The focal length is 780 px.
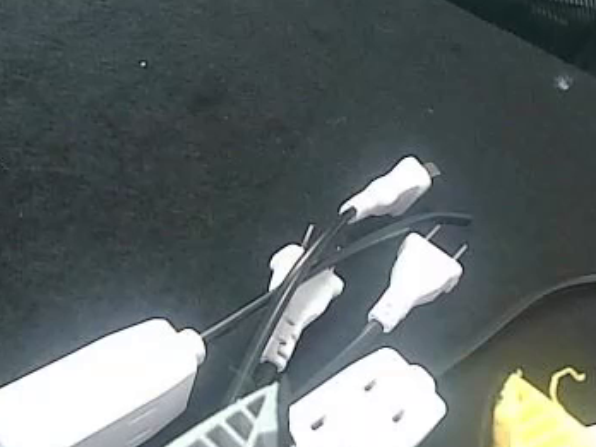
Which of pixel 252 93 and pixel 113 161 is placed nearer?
pixel 113 161

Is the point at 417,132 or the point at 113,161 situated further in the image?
the point at 417,132

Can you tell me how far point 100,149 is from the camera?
0.276 metres

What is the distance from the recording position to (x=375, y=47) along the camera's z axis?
36.7 centimetres

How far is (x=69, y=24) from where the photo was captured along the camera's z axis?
0.316 meters

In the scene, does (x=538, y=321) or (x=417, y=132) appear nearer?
(x=538, y=321)

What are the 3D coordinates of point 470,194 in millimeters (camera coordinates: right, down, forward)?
(71, -12, 316)

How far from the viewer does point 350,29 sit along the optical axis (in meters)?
0.370

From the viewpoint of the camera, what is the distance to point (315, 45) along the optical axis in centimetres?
35.4

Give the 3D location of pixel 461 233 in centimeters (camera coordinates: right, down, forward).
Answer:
(6.4, 0.4, 29.9)

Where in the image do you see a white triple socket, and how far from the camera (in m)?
(365, 430), 0.208 m

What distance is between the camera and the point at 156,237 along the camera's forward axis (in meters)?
0.257

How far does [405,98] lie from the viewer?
0.346m

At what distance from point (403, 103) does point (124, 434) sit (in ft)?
0.665

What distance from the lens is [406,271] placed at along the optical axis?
0.857 feet

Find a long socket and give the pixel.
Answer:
[89,408]

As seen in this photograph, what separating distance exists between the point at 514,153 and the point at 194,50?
0.145 metres

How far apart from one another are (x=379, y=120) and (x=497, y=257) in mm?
79

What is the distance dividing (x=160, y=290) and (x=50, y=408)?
0.067 metres
